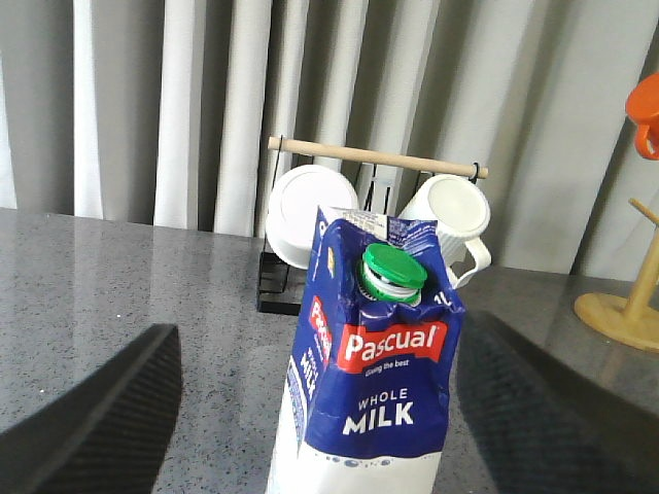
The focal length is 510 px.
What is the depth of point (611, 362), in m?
0.558
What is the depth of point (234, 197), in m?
0.697
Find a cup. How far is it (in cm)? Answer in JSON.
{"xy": [449, 200], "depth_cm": 50.2}
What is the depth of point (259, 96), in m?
0.649
